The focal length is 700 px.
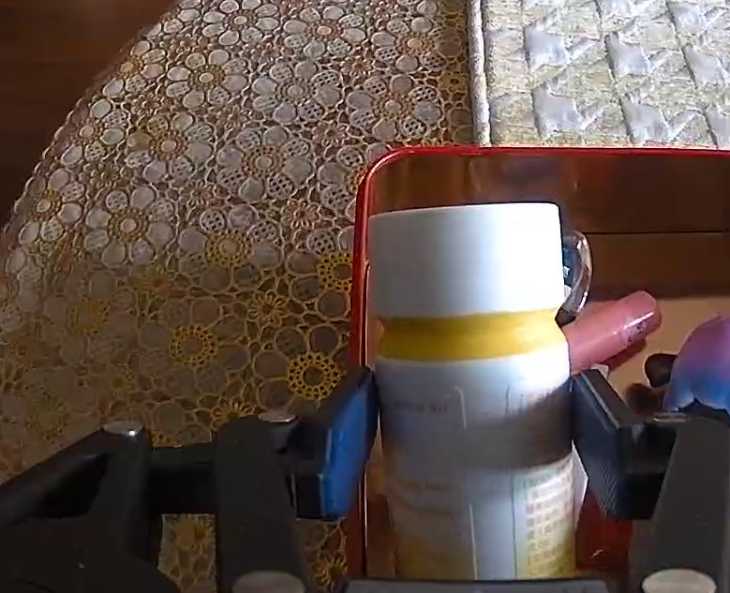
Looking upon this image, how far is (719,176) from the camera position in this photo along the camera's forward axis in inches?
8.74

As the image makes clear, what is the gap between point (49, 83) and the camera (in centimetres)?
107.1

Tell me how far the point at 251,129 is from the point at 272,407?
0.439ft

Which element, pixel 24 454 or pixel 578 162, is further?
pixel 24 454

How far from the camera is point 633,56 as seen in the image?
32.3 cm

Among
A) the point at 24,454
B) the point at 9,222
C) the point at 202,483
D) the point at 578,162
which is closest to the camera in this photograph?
the point at 202,483

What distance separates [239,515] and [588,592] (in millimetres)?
39

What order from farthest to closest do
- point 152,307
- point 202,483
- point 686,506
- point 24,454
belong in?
point 152,307 → point 24,454 → point 202,483 → point 686,506

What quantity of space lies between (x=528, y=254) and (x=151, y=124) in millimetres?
247

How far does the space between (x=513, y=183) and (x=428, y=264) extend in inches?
4.51

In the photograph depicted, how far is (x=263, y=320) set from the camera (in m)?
0.268

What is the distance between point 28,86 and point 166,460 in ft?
3.872

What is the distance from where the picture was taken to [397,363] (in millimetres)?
134

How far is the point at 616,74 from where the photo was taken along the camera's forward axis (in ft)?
1.042

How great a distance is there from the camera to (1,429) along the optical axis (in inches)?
9.86

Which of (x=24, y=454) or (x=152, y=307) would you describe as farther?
(x=152, y=307)

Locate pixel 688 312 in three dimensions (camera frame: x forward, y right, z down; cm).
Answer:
(24.9, 12.3, 0.8)

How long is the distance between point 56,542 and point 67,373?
0.207 metres

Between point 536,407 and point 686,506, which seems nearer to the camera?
point 686,506

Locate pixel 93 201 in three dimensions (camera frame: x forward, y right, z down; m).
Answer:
(0.300, -0.124, -0.039)

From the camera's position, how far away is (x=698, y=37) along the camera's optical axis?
33.0 centimetres

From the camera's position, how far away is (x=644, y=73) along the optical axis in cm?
31.7

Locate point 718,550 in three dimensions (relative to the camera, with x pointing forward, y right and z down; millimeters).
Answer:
(63, 35, 28)
